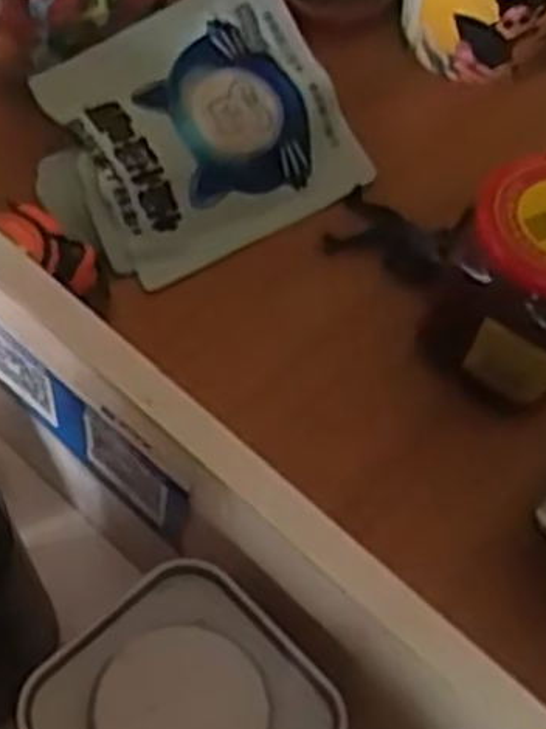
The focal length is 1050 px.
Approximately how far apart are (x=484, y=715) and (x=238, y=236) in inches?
12.10

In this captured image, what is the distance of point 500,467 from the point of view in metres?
0.497

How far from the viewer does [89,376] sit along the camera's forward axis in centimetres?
35.0

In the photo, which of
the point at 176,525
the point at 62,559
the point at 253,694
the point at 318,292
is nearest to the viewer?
the point at 253,694

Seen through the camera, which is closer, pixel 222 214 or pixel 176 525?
pixel 176 525

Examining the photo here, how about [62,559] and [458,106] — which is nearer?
[62,559]

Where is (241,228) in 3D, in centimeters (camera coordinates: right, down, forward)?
(-1.7, -7.0, 55.3)

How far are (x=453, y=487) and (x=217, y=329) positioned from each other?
0.138 m

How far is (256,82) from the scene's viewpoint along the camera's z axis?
1.791 feet

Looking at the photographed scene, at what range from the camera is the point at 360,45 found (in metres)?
0.614

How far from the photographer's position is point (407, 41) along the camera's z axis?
0.610 meters

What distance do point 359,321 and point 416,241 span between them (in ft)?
0.167

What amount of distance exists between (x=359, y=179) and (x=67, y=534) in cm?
24.3

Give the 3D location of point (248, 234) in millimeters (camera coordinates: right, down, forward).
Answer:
(-13, -67, 555)

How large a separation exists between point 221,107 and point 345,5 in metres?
0.132

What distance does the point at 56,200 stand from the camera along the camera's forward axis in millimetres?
522

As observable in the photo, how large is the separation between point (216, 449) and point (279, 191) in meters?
0.252

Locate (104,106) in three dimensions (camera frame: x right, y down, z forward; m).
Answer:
(-0.083, -0.127, 0.523)

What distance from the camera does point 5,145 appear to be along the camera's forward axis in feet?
1.870

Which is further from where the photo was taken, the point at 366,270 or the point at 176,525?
the point at 366,270

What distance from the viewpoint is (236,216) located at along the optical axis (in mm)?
550

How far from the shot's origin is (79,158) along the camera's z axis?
20.51 inches

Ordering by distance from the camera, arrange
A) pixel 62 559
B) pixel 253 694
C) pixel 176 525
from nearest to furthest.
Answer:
pixel 253 694 < pixel 176 525 < pixel 62 559
